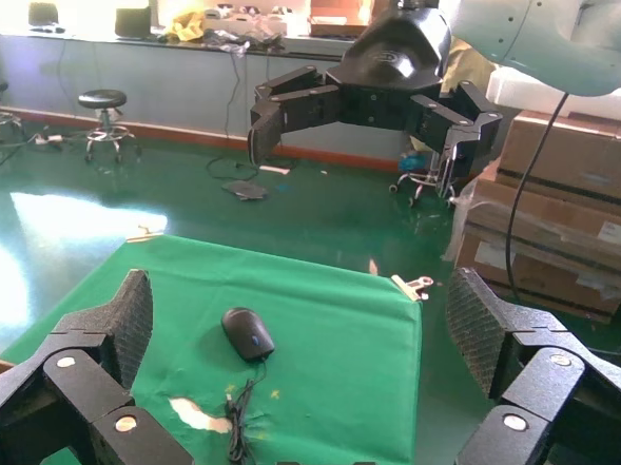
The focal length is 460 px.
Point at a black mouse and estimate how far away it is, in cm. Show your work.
Position in the image: (248, 332)
Endpoints: (231, 309), (264, 358)
Size in pixels = √((264 - 231)² + (358 - 309)²) = 59 px
Actual size ≈ 9.1 cm
Distance from the camera = focal length · actual size / size in pixels = 460 · 9.1 / 59 = 70.9 cm
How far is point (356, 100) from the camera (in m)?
0.33
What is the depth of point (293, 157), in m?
3.48
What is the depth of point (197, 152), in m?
3.50
